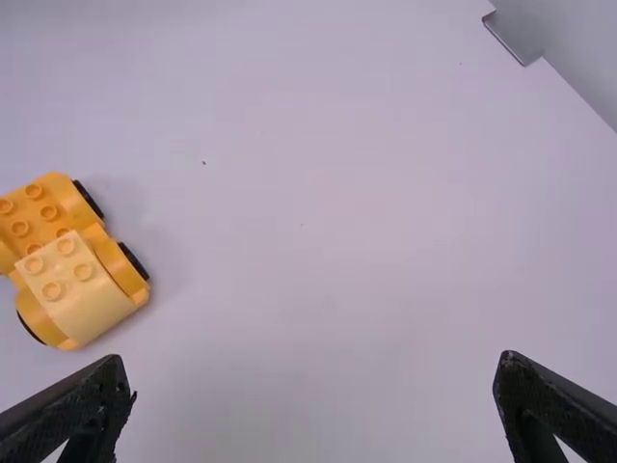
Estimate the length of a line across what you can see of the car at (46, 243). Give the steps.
True size ≈ 9.5 cm
Endpoints: (10, 192), (107, 330)
Apparent size = √((107 − 10)² + (330 − 192)²) = 169 px
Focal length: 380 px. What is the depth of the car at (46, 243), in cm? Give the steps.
Depth = focal length × true size / apparent size = 380 × 9.5 / 169 = 21.4 cm
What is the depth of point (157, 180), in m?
0.25
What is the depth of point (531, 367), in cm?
8.0
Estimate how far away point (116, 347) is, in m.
0.21
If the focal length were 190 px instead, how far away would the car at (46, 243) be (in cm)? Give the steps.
Depth = focal length × true size / apparent size = 190 × 9.5 / 169 = 10.7 cm
